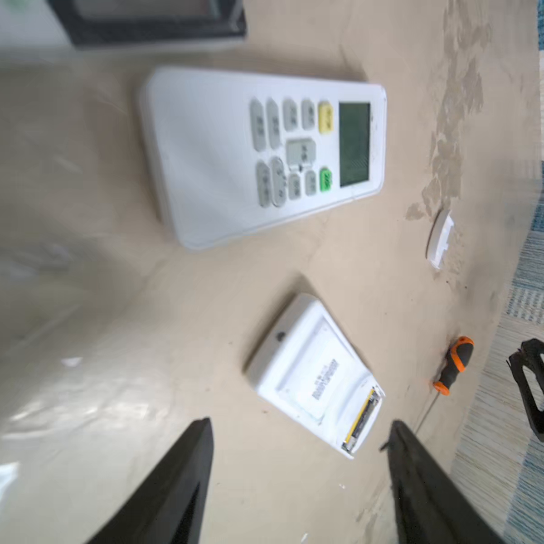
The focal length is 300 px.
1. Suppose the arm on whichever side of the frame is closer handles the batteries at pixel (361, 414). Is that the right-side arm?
yes
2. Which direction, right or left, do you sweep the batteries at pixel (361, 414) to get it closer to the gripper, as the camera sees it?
left
